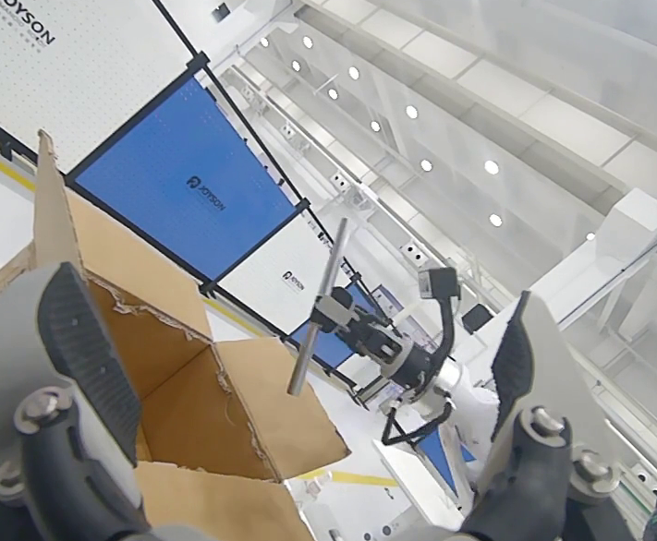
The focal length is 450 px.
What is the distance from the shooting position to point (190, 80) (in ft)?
8.177

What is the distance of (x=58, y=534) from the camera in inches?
2.47

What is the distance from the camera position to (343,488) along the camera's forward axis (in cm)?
332.9

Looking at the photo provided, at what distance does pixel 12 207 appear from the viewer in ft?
6.525

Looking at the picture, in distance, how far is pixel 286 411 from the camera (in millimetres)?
640

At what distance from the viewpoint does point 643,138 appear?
16.709 ft

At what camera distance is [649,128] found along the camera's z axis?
4.980 m

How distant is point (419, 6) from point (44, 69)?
5419 millimetres

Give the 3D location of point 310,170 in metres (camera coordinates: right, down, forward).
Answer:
(-0.293, -1.623, 7.163)

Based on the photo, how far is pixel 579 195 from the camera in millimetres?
5579

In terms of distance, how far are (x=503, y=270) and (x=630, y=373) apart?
7.787ft

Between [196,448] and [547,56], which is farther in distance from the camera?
[547,56]

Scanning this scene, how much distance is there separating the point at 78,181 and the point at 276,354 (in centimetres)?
236.5

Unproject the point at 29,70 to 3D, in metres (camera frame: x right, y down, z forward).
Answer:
(-1.456, -0.978, 2.011)

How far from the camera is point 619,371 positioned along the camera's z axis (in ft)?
22.146

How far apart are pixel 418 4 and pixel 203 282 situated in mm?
4946

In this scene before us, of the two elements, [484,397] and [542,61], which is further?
[542,61]

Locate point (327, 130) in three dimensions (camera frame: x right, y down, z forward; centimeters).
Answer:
(-1.2, -244.0, 772.2)

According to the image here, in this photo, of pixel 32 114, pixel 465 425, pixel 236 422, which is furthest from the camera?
pixel 32 114

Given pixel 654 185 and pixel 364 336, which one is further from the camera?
pixel 654 185

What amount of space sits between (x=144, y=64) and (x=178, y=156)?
0.606 metres

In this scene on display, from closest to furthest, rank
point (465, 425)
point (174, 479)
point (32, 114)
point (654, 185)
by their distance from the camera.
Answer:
1. point (174, 479)
2. point (465, 425)
3. point (32, 114)
4. point (654, 185)

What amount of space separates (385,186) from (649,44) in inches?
157.84
